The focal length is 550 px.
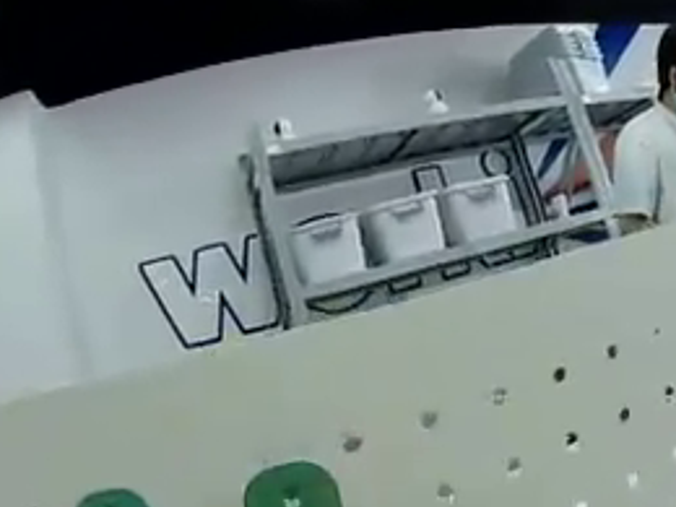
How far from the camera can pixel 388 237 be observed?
215.3 centimetres

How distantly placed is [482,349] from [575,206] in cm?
259.7

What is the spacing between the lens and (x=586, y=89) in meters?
2.469

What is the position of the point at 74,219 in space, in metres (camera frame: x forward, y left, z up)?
(2.447, 1.276, 0.176)

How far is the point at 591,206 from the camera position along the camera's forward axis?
2.419 meters

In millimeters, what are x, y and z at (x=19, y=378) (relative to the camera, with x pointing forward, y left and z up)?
(2063, 1385, -536)

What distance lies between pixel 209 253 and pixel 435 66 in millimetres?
1652

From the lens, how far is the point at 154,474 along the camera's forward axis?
149 mm

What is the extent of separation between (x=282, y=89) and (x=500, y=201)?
129.0 cm

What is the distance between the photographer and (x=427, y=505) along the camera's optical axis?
162 mm

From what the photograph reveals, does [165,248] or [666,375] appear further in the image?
[165,248]

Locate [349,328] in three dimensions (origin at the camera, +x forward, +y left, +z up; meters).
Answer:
(0.166, -0.004, -0.023)

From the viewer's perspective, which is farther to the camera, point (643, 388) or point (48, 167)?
point (48, 167)

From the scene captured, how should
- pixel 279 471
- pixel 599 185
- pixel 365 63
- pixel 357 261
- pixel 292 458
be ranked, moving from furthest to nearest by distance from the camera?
pixel 365 63, pixel 599 185, pixel 357 261, pixel 292 458, pixel 279 471

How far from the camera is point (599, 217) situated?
2.237 metres

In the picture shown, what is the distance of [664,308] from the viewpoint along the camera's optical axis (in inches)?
7.48

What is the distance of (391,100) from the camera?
9.488 ft

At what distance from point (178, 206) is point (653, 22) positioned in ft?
12.545

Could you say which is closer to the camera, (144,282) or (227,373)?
(227,373)

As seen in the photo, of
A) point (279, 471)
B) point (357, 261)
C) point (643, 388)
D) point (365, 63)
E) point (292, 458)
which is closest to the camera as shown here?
point (279, 471)

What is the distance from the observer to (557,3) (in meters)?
3.314

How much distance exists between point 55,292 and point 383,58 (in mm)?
2104

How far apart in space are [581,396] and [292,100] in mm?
2764
